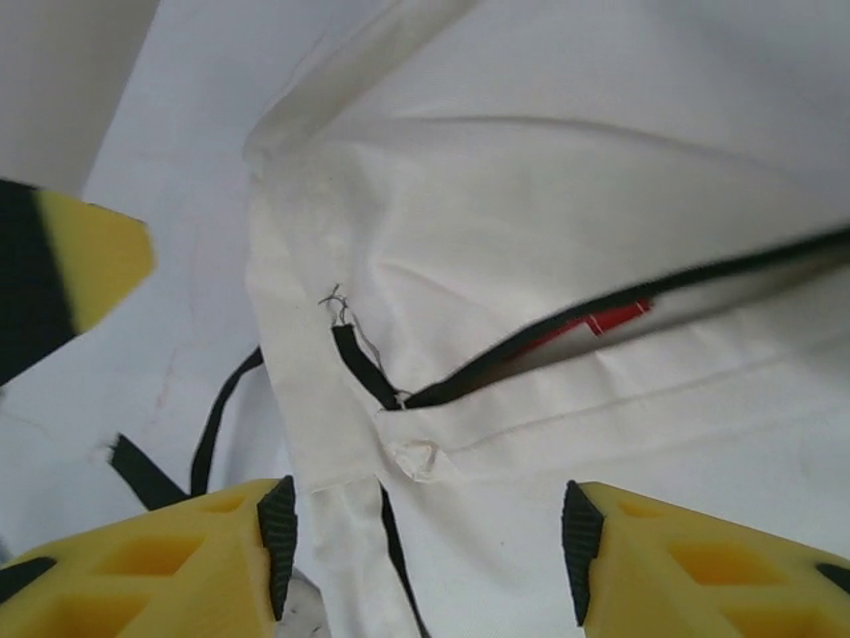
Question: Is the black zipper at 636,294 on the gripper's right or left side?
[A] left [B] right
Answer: [B]

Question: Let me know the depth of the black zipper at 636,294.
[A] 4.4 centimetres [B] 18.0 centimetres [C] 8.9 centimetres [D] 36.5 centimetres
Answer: [B]

